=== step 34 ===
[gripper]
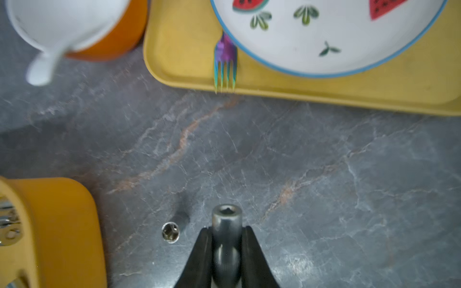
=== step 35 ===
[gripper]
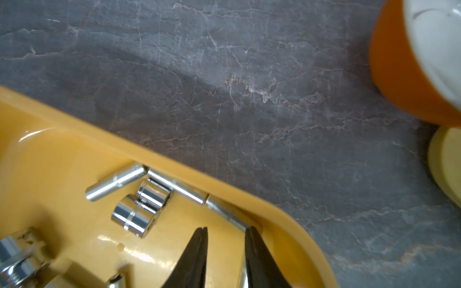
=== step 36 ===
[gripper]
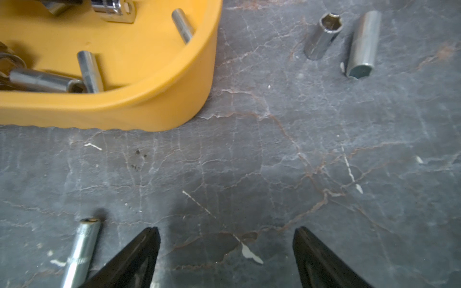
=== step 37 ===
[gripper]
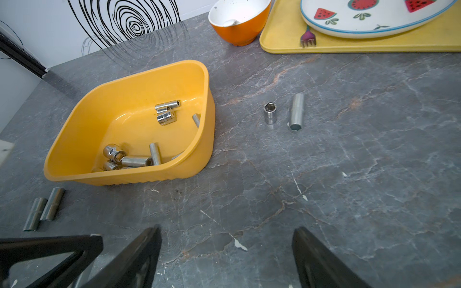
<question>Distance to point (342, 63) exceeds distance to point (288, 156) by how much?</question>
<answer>1.5 in.</answer>
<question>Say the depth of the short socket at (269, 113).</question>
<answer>8.3 in.</answer>
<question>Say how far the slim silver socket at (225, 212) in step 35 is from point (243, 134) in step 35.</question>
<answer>2.3 in.</answer>
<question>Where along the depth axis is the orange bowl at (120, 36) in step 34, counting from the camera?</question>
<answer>5.4 in.</answer>
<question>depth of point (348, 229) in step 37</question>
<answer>6.0 in.</answer>
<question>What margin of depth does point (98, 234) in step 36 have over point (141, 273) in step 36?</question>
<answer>1.1 in.</answer>
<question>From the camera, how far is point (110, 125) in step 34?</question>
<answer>7.0 in.</answer>
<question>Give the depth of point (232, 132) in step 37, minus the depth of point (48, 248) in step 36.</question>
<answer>5.2 in.</answer>
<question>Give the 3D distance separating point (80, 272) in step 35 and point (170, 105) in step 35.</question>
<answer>5.5 in.</answer>
